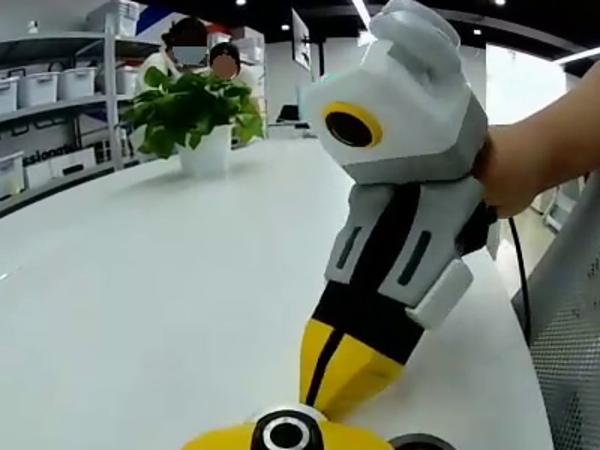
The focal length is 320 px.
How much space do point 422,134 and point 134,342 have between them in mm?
212

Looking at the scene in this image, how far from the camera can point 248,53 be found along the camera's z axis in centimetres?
402.0

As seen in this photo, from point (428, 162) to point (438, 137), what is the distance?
0.015 m

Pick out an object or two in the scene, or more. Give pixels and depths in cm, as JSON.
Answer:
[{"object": "metal wheel", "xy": [287, 446], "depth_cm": 10.6}]

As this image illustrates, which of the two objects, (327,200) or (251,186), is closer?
(327,200)

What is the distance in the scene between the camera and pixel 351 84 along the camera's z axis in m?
0.117

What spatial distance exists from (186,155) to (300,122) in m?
1.365

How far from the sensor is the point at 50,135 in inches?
79.34

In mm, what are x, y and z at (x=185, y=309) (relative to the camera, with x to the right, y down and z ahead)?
(-89, 63, 227)

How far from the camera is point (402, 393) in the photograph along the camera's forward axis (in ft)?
0.485

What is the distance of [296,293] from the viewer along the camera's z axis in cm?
24.9

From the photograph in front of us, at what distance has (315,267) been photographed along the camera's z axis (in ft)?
0.955

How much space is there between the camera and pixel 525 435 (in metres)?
0.107

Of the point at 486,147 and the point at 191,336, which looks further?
the point at 191,336

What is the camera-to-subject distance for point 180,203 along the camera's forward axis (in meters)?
0.538

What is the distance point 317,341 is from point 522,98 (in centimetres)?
619.3

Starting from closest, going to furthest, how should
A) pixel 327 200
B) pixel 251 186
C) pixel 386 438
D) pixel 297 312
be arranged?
pixel 386 438 → pixel 297 312 → pixel 327 200 → pixel 251 186

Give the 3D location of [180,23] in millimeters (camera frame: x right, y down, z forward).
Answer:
(-623, -1120, 1377)
